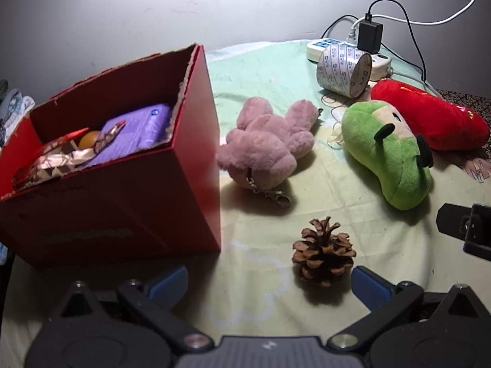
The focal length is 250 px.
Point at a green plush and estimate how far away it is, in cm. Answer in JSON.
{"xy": [388, 154], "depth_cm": 22.0}
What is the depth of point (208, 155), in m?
0.231
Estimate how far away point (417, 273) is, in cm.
19.8
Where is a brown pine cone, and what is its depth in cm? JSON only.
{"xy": [323, 253], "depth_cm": 19.3}
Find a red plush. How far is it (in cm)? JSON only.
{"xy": [433, 116], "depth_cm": 24.6}
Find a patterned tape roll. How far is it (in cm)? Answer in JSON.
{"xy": [345, 70], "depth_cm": 31.2}
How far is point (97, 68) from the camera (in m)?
0.466
